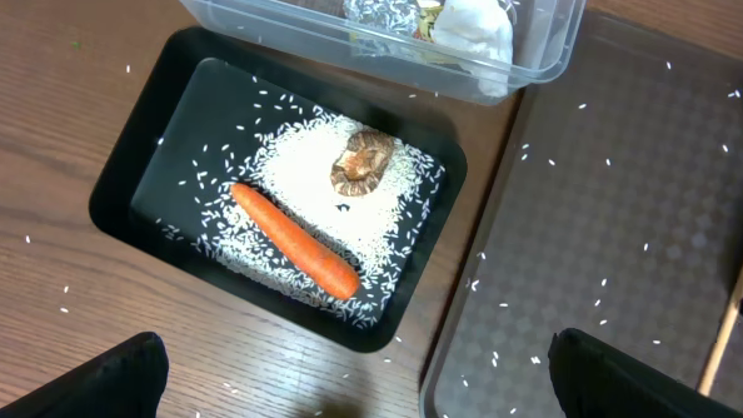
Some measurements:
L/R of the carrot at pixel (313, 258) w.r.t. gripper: left
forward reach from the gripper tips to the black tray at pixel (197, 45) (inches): 13
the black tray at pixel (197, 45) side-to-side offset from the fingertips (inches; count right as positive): -6
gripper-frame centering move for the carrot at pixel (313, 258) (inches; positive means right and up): [-2, -4]
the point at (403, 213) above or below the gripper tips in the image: above
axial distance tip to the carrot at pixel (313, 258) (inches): 8
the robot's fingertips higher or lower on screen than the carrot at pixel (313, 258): lower
